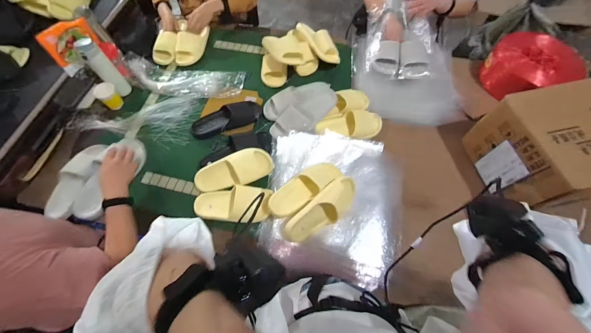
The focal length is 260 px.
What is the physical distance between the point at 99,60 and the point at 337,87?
85.1cm

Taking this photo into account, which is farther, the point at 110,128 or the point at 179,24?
the point at 179,24

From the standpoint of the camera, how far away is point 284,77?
97.6cm

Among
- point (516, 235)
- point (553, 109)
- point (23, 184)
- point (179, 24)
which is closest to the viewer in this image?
point (516, 235)

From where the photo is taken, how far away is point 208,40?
3.544ft

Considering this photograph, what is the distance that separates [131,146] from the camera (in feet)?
2.604

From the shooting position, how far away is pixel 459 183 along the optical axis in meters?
0.815

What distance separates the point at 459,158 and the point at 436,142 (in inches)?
3.62

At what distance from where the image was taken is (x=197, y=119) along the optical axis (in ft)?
3.130

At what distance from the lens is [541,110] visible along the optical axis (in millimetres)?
643

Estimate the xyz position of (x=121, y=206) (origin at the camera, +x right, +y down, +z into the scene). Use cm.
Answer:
(-46.8, 10.8, 69.5)

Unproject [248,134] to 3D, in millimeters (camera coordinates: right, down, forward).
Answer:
(-157, -108, 866)

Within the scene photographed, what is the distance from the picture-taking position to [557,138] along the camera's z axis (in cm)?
61.2

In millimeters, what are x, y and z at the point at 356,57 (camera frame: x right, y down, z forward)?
(241, -431, 1018)

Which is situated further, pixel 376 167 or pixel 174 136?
pixel 174 136

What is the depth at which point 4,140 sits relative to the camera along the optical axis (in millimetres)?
791

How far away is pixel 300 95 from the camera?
34.83 inches

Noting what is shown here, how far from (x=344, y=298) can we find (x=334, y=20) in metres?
2.001

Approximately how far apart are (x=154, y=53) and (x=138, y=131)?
13.93 inches

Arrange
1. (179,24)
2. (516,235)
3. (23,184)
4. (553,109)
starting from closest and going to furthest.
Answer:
(516,235)
(553,109)
(23,184)
(179,24)

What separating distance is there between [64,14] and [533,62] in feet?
5.548

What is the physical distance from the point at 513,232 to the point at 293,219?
524 millimetres

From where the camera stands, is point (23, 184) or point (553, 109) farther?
point (23, 184)
